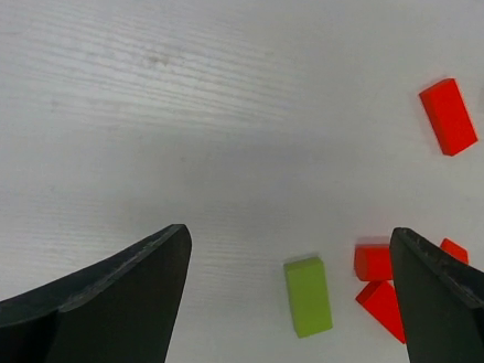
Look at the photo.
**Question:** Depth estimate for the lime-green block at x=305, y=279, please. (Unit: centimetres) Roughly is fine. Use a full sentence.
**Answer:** The range from the camera to the lime-green block at x=305, y=279 is 29 cm.

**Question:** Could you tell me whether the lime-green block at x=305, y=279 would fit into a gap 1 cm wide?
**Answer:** no

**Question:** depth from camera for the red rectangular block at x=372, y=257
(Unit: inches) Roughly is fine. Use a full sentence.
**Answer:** The red rectangular block at x=372, y=257 is at a depth of 11 in.

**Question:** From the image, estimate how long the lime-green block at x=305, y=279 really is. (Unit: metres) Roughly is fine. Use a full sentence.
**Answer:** The longest side of the lime-green block at x=305, y=279 is approximately 0.05 m.

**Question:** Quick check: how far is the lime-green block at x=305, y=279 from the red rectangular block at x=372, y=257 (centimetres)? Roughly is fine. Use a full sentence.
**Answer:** The straight-line distance between the lime-green block at x=305, y=279 and the red rectangular block at x=372, y=257 is 5 cm.

